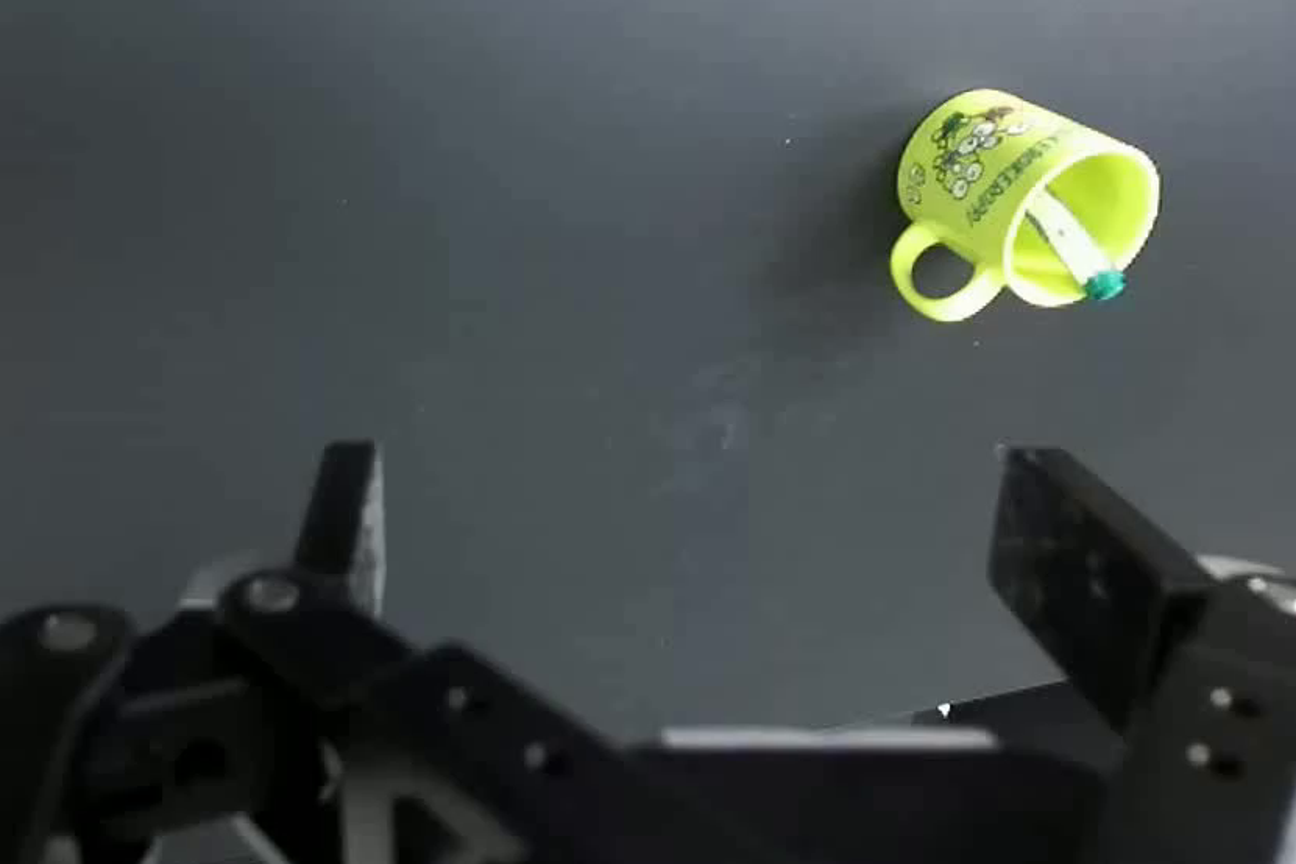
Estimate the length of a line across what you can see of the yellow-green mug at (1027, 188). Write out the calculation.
Real span ≈ 10.3 cm
Endpoints: (980, 307), (1057, 115)
Span in the image = √((1057 - 980)² + (307 - 115)²) = 207 px
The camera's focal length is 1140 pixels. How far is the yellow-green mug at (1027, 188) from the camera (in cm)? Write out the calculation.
Depth = focal length × real span / span in the image = 1140 × 10.3 / 207 = 56.7 cm
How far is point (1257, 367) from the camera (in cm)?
81.7
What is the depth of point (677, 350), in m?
0.66
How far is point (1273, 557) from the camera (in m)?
0.94
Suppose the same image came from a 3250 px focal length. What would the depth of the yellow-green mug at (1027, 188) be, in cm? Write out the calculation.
Depth = focal length × real span / span in the image = 3250 × 10.3 / 207 = 161.7 cm
